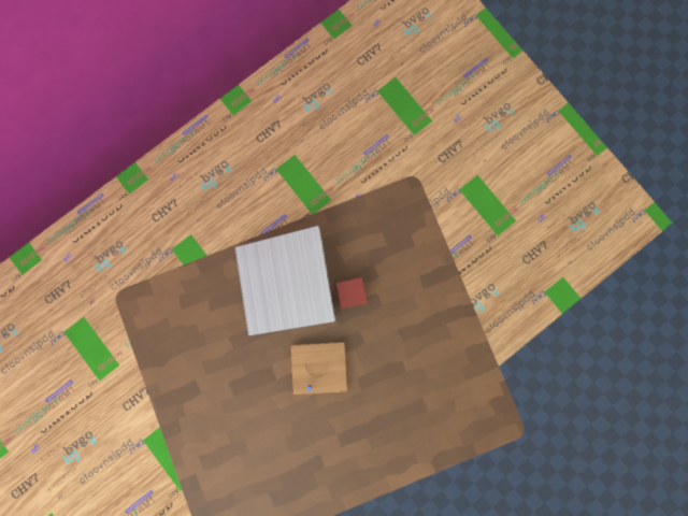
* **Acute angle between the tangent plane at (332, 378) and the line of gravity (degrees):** 89
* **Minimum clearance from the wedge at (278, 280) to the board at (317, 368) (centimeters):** 2
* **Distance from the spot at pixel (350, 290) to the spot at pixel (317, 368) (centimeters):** 12
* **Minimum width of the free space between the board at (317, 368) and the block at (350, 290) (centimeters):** 5
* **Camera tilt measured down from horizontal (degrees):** 84
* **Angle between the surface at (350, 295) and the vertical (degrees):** 90
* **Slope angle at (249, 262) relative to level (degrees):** 27
